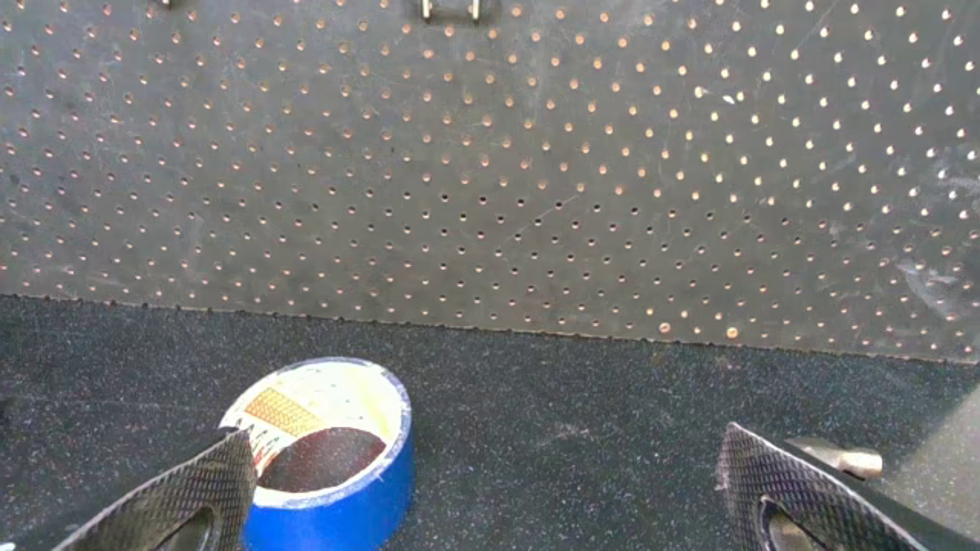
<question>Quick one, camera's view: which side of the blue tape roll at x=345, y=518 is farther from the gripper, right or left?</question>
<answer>Left.</answer>
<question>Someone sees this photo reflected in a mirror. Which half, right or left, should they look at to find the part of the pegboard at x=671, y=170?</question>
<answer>Left.</answer>
